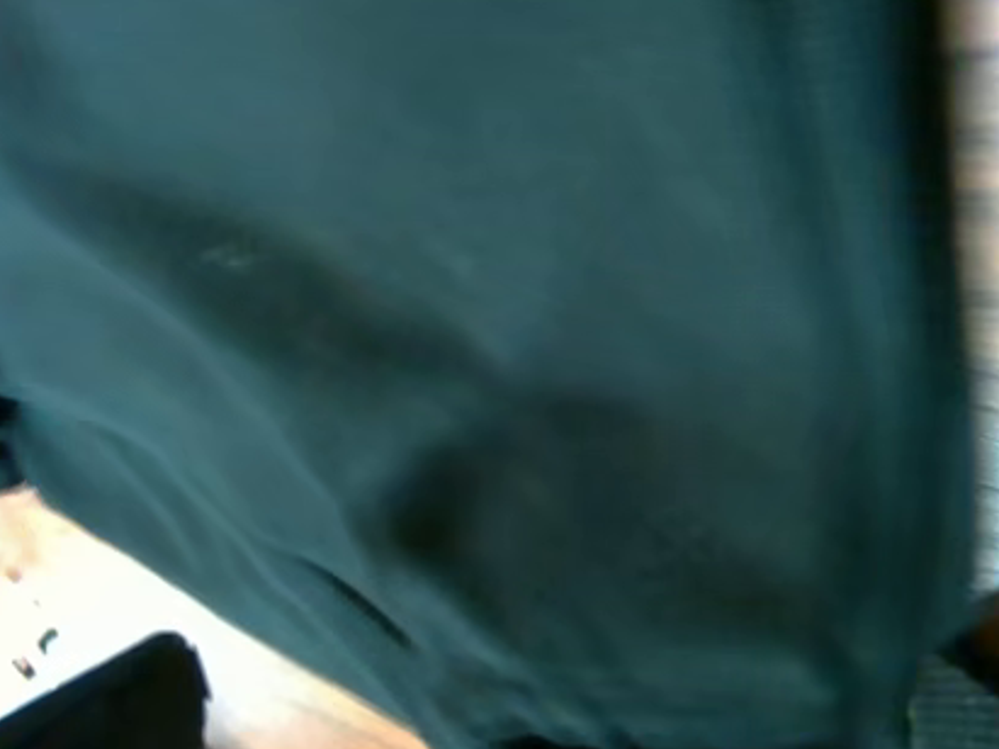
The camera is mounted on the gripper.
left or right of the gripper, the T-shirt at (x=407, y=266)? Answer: left
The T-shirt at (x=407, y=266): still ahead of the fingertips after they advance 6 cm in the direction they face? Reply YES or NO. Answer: NO
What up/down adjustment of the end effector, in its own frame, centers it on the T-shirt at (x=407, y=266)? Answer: up 4.0 cm
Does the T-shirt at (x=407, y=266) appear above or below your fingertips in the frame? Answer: above
